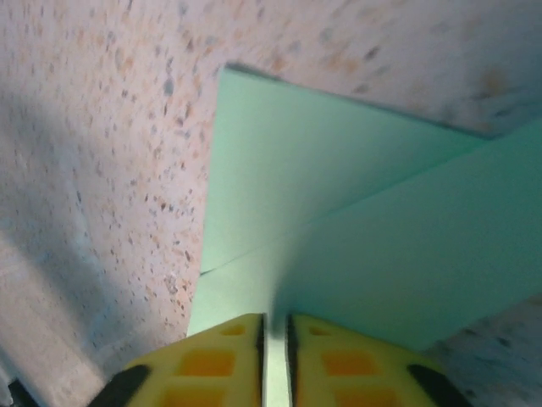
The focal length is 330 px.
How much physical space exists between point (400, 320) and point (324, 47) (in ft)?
0.19

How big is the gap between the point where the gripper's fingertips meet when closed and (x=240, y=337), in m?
0.02

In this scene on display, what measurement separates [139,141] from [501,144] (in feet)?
0.33

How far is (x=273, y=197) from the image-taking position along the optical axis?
0.08 metres

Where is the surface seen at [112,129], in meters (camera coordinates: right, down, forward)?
(-0.057, -0.027, 0.116)

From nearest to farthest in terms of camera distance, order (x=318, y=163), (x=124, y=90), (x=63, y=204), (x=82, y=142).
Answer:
(x=318, y=163) < (x=124, y=90) < (x=82, y=142) < (x=63, y=204)

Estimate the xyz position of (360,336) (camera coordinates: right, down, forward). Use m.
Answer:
(0.020, 0.029, 0.075)

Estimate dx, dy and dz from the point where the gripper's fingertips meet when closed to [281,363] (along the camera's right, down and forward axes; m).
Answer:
(0.001, 0.012, 0.006)

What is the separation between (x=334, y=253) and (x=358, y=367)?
0.97 inches

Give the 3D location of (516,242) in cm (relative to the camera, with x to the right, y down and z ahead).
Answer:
(4.1, 0.6, 5.5)

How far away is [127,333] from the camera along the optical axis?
0.544 ft

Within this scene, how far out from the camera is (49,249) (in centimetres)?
19.6

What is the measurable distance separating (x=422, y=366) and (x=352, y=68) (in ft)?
0.19

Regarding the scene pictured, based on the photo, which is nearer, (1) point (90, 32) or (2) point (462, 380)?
(2) point (462, 380)

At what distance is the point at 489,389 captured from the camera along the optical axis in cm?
6.6

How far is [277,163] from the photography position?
0.08 metres

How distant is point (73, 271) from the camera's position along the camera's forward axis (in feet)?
0.60

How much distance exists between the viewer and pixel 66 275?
0.19 m

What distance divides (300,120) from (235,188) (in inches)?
1.08

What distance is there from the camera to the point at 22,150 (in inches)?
6.76

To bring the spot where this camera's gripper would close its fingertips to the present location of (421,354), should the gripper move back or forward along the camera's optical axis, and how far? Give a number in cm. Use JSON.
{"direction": "back", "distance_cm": 2.1}

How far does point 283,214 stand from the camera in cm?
8.2

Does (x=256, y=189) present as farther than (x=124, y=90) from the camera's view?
No

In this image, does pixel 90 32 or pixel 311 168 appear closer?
pixel 311 168

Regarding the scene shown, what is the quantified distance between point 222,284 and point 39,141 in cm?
12.1

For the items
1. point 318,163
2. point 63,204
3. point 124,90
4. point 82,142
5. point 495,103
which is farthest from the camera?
point 63,204

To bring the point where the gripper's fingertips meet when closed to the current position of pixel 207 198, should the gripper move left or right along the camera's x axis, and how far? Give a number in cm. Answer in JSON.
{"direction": "left", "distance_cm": 2.1}
